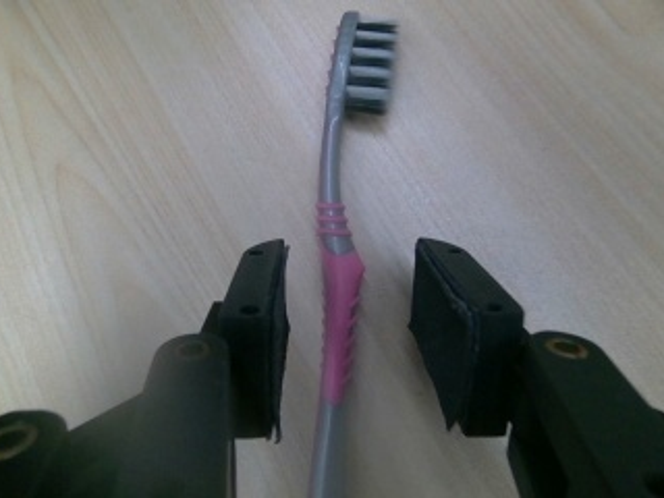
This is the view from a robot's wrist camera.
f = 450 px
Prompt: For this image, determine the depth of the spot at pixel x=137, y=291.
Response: Around 5.1 inches.

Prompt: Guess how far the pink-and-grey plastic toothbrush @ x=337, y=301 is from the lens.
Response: 4.5 inches.

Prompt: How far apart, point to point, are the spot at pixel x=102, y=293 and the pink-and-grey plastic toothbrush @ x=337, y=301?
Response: Looks like 2.8 inches.

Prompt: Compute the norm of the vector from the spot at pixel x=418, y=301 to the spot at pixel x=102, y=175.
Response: Estimated: 4.1 inches.

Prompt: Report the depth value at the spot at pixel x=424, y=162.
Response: Looks like 5.1 inches.

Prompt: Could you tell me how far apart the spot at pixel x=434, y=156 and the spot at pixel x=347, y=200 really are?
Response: About 1.1 inches, straight-line.

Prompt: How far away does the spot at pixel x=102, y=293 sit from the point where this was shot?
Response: I'd estimate 5.1 inches.

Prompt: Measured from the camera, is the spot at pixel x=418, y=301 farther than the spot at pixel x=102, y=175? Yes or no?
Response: no

